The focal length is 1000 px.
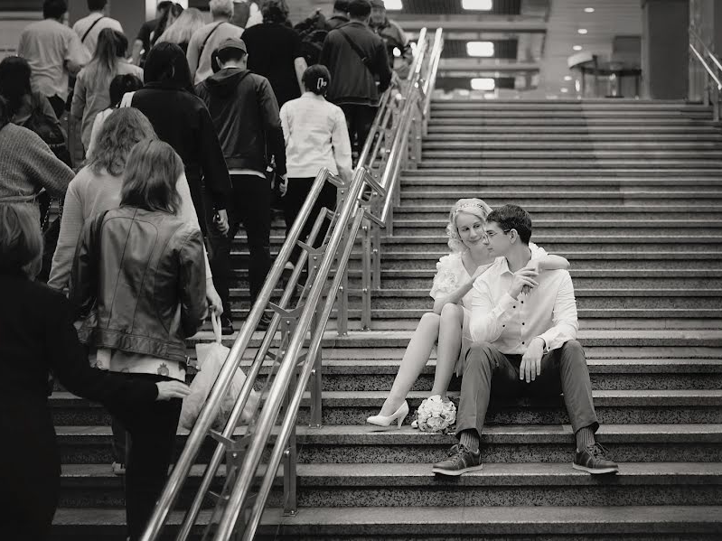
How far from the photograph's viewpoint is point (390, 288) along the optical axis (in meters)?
6.72

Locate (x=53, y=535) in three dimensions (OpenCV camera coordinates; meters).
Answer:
(-1.31, 1.13, 4.22)

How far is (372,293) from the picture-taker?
6.49 metres

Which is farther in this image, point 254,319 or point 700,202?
point 700,202

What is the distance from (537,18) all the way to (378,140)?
14.4 meters

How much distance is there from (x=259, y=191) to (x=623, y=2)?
1577 cm

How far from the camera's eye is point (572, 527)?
401cm

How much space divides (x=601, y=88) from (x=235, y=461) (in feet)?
57.0

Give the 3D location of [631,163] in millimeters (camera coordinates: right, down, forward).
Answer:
(2488, -991, 9238)

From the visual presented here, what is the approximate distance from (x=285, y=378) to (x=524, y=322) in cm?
143

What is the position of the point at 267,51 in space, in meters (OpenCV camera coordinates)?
(-0.75, -1.74, 7.94)

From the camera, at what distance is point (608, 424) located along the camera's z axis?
4.78 m

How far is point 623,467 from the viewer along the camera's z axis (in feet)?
14.4

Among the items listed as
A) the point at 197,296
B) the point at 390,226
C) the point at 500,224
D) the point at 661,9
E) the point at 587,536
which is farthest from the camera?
the point at 661,9

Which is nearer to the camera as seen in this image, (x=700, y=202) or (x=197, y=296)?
(x=197, y=296)

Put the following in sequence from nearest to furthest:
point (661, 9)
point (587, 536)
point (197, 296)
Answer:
point (197, 296) < point (587, 536) < point (661, 9)

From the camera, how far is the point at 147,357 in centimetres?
335

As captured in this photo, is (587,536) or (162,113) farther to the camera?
(162,113)

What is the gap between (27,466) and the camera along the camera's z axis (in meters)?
2.56

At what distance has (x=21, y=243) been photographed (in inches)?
105

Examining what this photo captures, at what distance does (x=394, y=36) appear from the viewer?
1124 centimetres

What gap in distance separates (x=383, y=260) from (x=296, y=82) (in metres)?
1.95

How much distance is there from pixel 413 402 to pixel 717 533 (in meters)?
1.51
